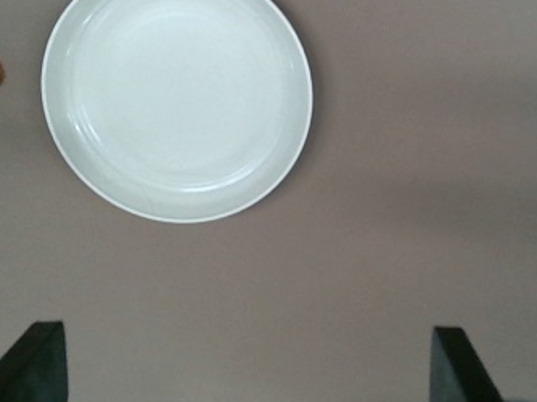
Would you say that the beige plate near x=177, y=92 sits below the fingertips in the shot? No.
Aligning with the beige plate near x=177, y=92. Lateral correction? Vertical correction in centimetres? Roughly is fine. Left 8 centimeters, up 4 centimeters.
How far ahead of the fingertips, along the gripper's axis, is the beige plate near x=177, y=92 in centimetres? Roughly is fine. 32 centimeters.
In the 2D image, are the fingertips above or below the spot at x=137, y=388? Above.
